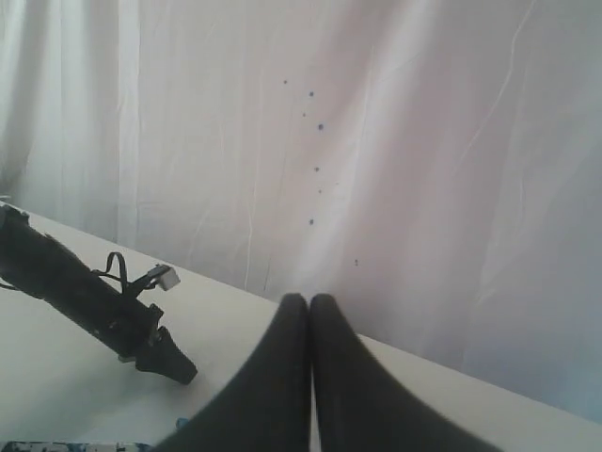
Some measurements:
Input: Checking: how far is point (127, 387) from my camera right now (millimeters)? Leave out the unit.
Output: 596
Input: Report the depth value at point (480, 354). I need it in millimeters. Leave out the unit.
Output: 803
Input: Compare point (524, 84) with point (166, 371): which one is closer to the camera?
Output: point (166, 371)
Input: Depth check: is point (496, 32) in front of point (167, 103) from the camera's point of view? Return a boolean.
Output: true
